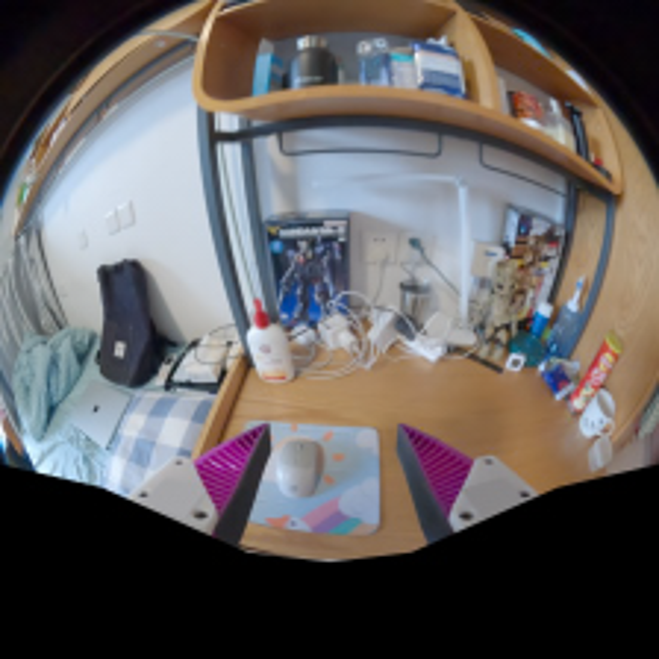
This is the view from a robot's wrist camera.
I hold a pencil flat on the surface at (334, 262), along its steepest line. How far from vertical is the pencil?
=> 1 degree.
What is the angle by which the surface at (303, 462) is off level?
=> 8 degrees.
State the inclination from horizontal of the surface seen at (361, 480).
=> 1 degree.
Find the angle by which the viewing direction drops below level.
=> 38 degrees.
